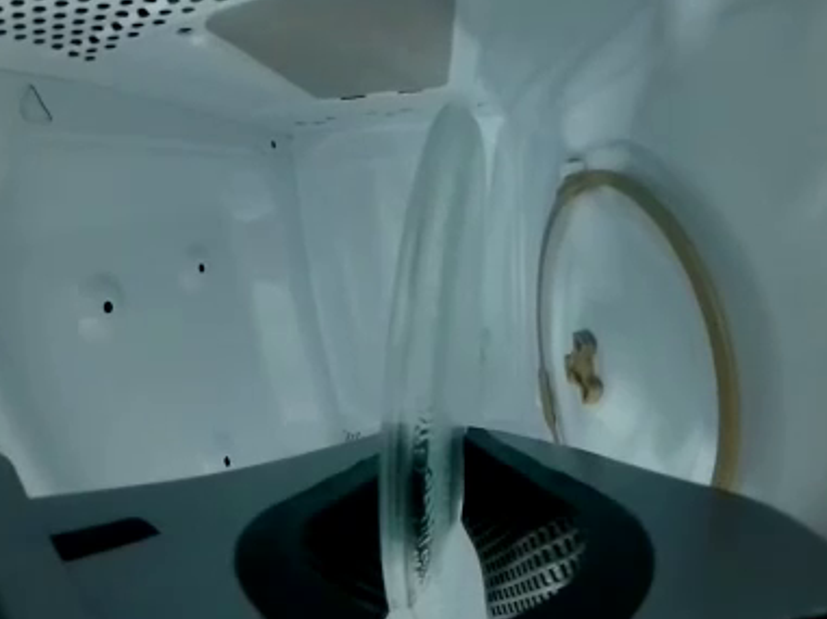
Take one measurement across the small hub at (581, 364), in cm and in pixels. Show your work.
Actual size ≈ 3.7 cm
Edge pixels: (577, 331), (587, 404)
Size in the image = √((587 − 577)² + (404 − 331)²) = 74 px
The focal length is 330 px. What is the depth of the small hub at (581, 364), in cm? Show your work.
Depth = focal length × actual size / size in the image = 330 × 3.7 / 74 = 16.5 cm
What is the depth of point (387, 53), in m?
0.11
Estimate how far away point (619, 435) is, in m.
0.13
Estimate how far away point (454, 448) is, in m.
0.10
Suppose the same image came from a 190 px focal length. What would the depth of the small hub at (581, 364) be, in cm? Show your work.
Depth = focal length × actual size / size in the image = 190 × 3.7 / 74 = 9.5 cm
